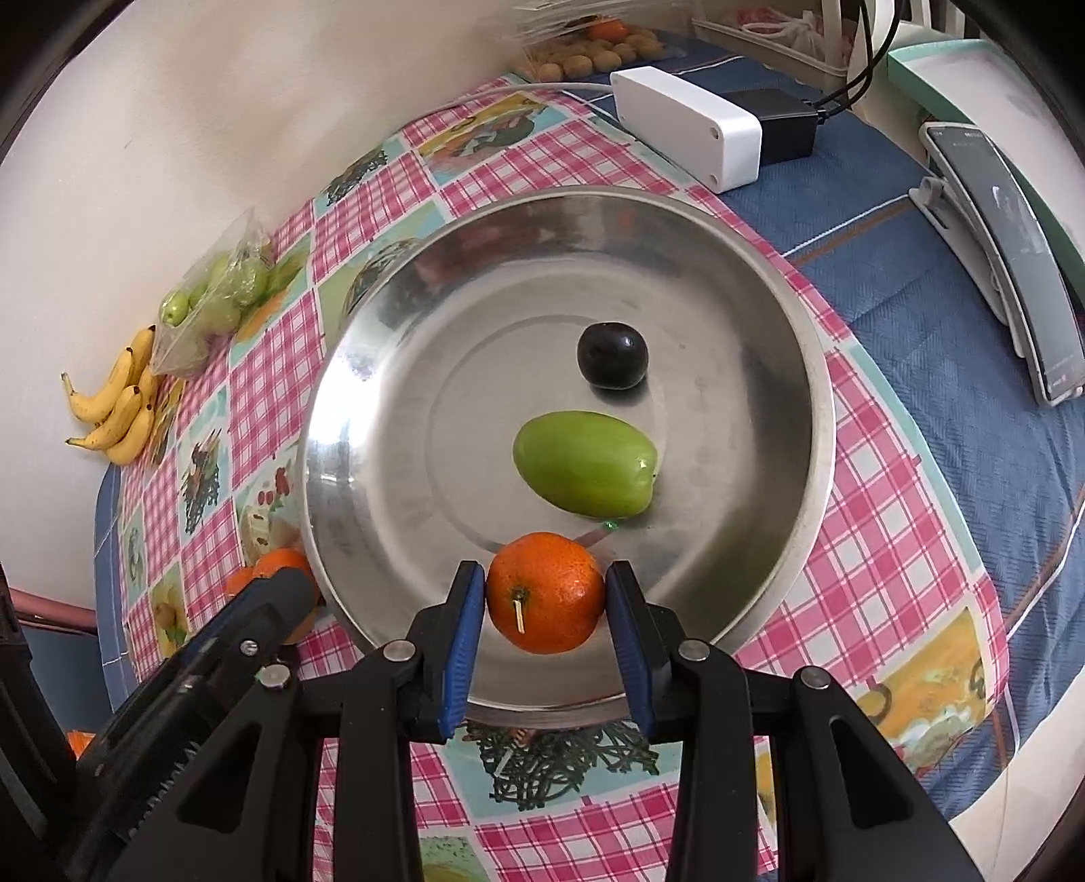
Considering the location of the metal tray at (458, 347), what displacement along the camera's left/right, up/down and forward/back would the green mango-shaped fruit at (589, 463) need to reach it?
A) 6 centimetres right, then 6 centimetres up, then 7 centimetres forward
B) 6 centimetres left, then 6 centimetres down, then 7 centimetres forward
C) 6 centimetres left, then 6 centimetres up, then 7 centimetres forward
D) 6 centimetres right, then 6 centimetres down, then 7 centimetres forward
C)
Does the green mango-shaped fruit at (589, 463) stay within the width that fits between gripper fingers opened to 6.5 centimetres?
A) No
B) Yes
B)
